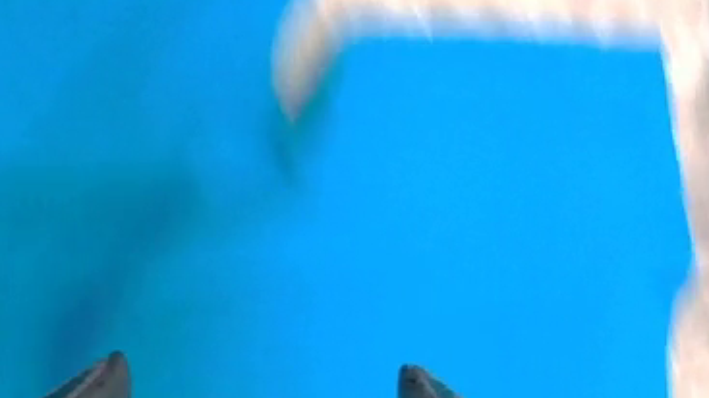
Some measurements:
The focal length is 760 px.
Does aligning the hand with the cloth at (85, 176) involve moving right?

No

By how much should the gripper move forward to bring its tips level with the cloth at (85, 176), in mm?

121 millimetres

